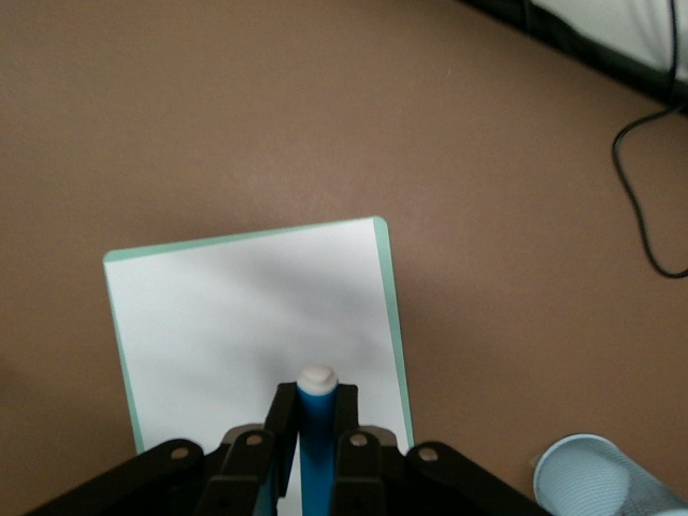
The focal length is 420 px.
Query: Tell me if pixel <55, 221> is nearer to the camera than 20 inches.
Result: yes
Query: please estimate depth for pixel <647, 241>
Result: 13.3 inches
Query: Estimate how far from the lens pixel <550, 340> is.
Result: 13.4 inches
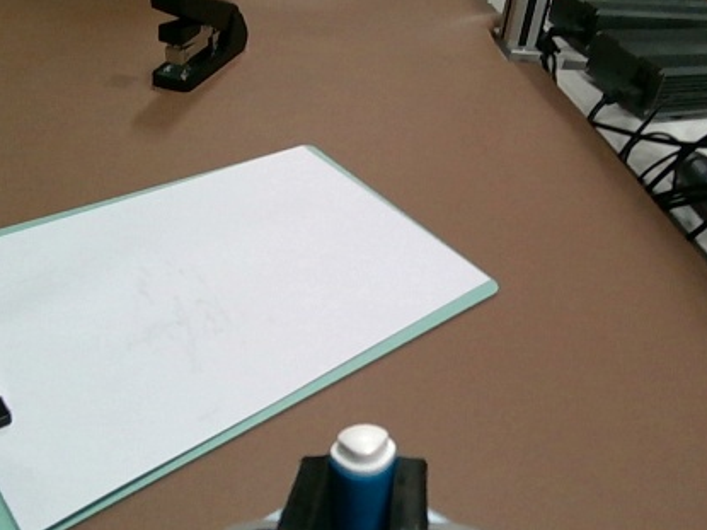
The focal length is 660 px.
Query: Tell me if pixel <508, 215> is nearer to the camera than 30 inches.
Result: yes
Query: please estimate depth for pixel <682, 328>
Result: 16.6 inches
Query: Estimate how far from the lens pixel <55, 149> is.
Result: 20.6 inches
